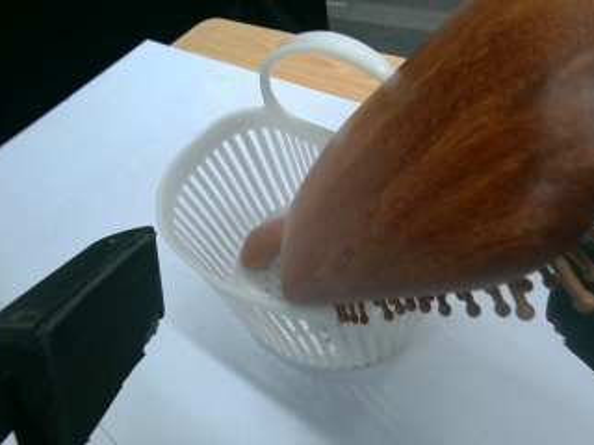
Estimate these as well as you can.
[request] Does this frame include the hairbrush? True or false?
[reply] True.
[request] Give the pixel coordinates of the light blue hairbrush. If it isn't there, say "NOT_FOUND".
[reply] NOT_FOUND
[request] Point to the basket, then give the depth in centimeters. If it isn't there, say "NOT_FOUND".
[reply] (231, 186), 23.6 centimetres
